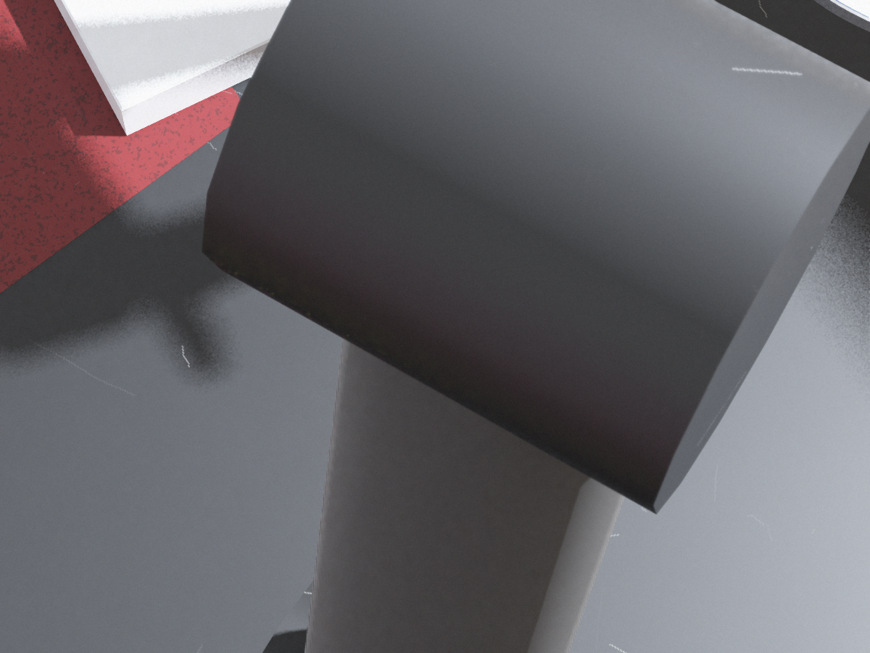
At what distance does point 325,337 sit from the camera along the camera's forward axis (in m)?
1.013

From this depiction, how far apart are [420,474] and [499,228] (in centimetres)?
10.0

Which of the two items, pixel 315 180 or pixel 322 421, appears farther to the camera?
pixel 322 421

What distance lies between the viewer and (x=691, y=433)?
0.479 meters

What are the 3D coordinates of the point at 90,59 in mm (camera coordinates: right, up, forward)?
(-129, 100, 1034)

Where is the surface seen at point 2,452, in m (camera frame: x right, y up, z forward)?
(-0.156, -0.045, 0.996)

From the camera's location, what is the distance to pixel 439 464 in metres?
0.541

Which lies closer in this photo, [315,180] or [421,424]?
[315,180]

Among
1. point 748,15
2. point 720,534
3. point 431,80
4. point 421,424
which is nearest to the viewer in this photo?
point 431,80

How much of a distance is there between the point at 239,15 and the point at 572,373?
585 millimetres

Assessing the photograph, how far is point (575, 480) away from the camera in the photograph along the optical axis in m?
0.547

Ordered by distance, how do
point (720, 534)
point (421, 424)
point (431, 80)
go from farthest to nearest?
point (720, 534) → point (421, 424) → point (431, 80)

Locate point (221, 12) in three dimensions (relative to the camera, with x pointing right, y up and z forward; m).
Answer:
(-0.080, 0.117, 1.032)

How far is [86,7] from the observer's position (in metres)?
1.032

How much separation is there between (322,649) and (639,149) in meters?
0.252

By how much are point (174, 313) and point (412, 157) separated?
1.830 feet

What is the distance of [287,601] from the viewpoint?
0.978 metres

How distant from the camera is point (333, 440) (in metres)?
0.602

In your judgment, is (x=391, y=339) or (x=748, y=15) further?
(x=748, y=15)

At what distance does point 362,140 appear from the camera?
46.7 cm

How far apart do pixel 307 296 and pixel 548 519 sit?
96 millimetres

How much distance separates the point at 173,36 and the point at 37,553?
19.9cm

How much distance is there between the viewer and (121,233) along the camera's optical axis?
1.026 metres
